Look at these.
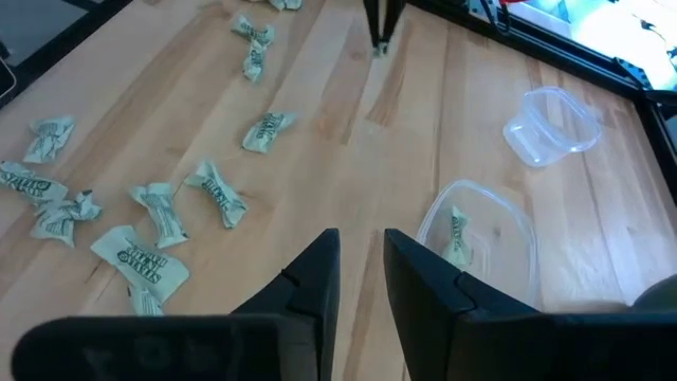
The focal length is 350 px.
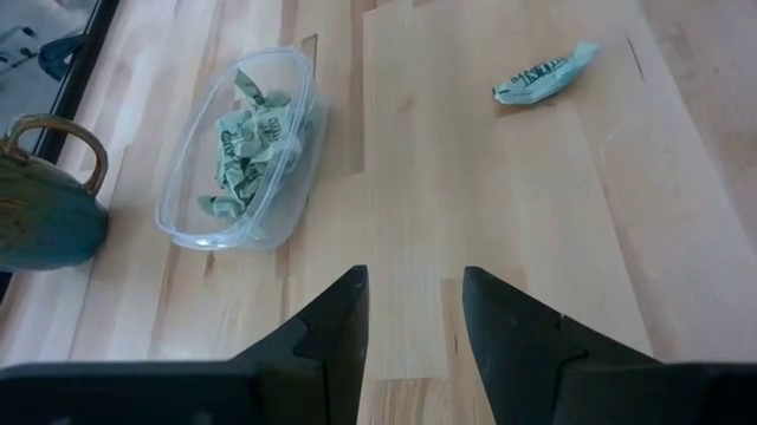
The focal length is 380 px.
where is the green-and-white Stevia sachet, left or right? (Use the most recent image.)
Right
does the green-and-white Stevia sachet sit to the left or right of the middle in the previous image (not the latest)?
Left
